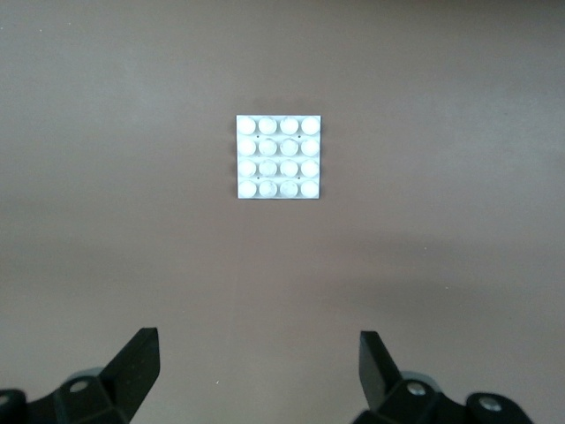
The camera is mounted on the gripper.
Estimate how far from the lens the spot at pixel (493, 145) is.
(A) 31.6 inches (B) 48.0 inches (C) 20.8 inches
(C) 20.8 inches
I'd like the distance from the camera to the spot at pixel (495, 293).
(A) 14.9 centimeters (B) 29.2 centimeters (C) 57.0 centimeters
(C) 57.0 centimeters
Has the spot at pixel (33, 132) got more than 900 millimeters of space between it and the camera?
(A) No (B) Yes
(A) No
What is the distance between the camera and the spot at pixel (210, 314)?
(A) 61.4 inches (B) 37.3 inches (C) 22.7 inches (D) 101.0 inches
(C) 22.7 inches
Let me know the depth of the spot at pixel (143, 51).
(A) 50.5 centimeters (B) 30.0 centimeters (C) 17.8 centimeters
(A) 50.5 centimeters
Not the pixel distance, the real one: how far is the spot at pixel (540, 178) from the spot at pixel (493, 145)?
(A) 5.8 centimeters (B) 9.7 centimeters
(B) 9.7 centimeters
